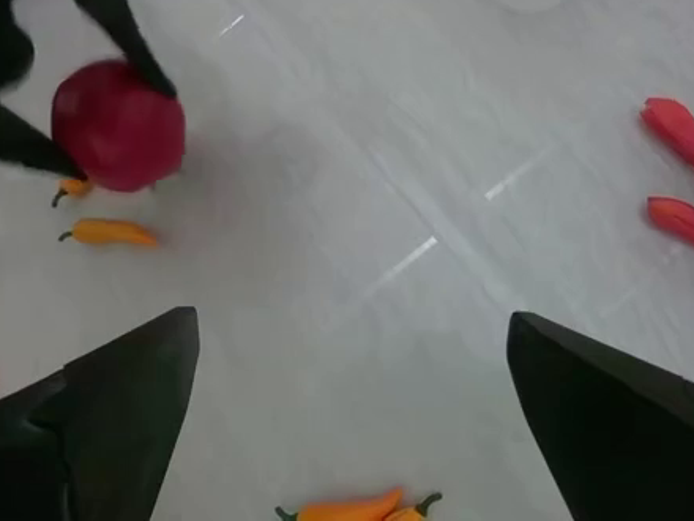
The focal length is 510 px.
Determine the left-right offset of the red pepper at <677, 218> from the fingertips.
Right: 6.4 in
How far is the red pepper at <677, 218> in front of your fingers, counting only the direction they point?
5.2 in
